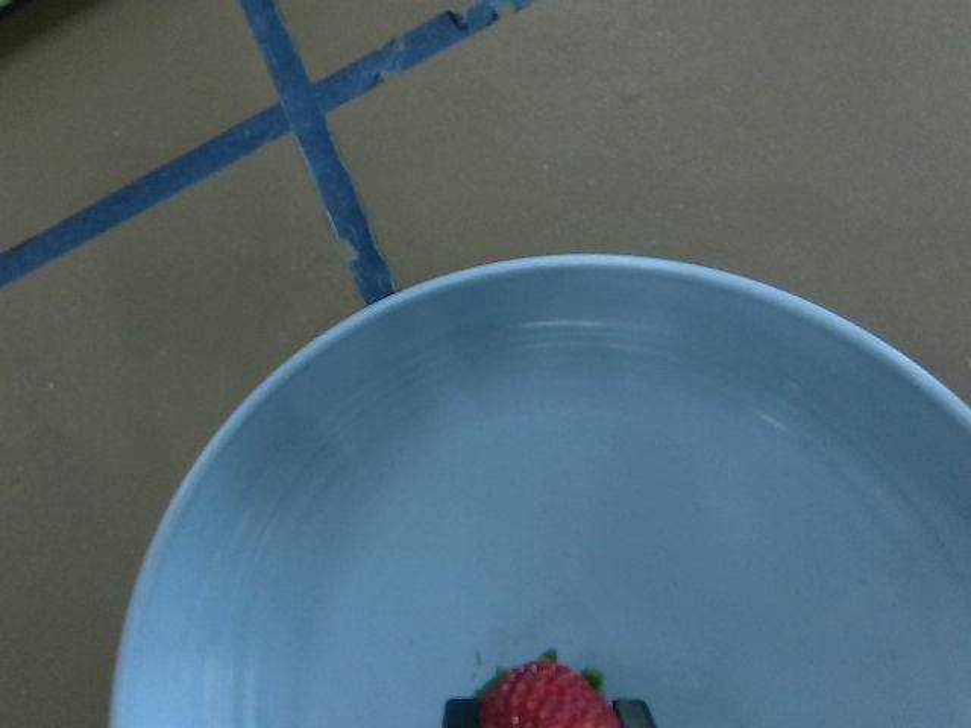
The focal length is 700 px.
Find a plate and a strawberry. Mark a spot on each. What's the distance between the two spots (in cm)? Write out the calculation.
Plate: at (656, 469), depth ≈ 15.8 cm
Strawberry: at (543, 693), depth ≈ 13.5 cm
Offset in the image plane ≈ 4.8 cm
Depth offset = 15.8 − 13.5 = 2.3 cm
Straight-line distance = √(offset in the image plane² + depth offset²) = √(4.8² + 2.3²) = 5.3 cm
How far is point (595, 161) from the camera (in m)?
0.17
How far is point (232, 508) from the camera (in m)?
0.16
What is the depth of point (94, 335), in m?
0.20
